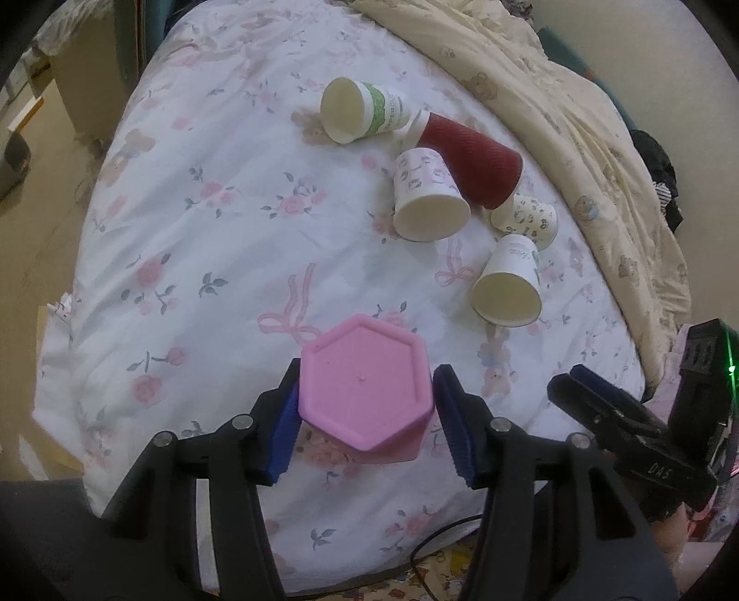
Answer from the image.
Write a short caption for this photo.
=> Gripper holding a pink object near paper cups
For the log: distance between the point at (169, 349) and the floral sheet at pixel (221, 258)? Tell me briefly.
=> About 7.6 cm.
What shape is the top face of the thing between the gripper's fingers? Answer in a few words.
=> A hexagon with rounded corners
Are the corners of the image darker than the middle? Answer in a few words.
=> Yes, the corners are dark.
